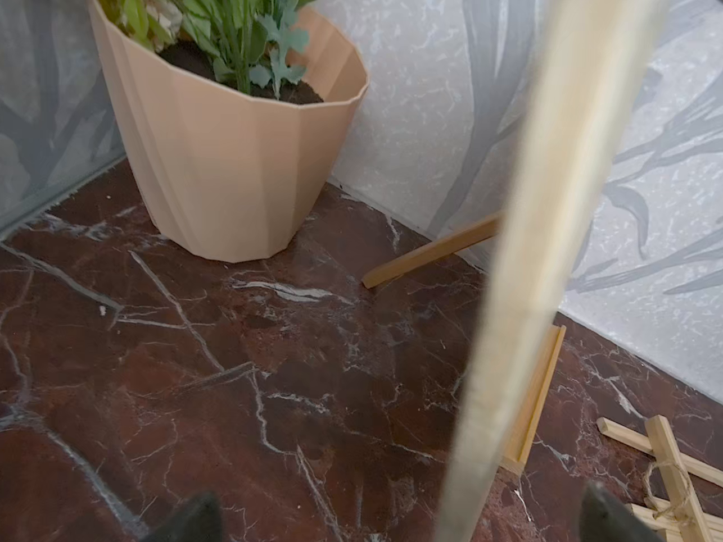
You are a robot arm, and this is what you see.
Query: Is 0.77 m more than the distance from the fingertips to the small wooden easel at column 386, row 273?
Result: Yep.
Query: What's the left-right separation from the fingertips to the peach flower pot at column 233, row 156 in m? Number only. Positive means left.
Result: 0.117
Query: Tell me whether the peach flower pot is above or below the gripper axis in the wrist view, and how far. (in m) Number only. Count down as positive.
Result: -0.048
Query: Would the hand remain short of the peach flower pot following a 0.1 m forward move along its axis?
Result: Yep.
